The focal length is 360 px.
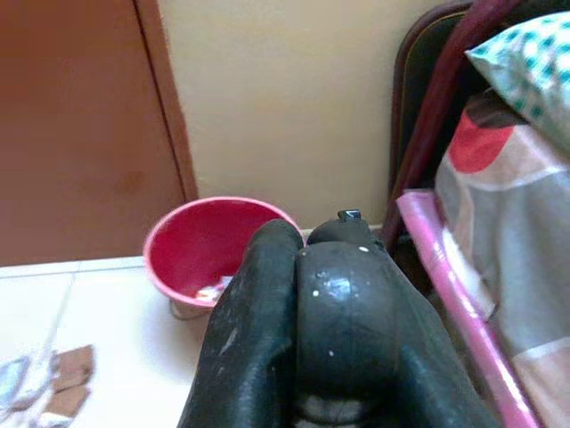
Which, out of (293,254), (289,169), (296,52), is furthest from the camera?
(289,169)

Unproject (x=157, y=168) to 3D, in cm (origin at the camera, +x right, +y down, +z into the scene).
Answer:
(-28.2, -8.5, 78.5)

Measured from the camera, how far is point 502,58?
486 mm

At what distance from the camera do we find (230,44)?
61.1 cm

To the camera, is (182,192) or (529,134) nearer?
(529,134)

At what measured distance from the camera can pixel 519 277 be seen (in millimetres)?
459

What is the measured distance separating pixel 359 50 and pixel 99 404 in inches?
33.54

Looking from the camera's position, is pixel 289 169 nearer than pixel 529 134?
No

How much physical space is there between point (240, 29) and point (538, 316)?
59.4 cm

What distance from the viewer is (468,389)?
0.061 meters

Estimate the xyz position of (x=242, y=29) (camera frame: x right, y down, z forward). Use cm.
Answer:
(-7.3, -29.5, 59.6)

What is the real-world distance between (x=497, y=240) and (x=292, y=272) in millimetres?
516

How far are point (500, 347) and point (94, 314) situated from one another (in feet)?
2.731

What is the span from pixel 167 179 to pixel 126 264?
0.289 meters

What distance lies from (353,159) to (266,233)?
75.1 centimetres

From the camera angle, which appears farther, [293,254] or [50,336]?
[50,336]

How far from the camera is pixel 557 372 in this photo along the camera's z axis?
0.413 m

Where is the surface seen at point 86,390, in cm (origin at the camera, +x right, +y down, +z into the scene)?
(-41.1, 37.4, 73.6)

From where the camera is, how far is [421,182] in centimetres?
69.2

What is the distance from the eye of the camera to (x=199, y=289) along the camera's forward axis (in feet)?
2.794

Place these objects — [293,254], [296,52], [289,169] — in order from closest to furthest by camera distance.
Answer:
[293,254]
[296,52]
[289,169]

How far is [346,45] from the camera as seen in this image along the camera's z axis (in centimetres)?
62.9

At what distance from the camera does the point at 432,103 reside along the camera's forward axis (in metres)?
0.589
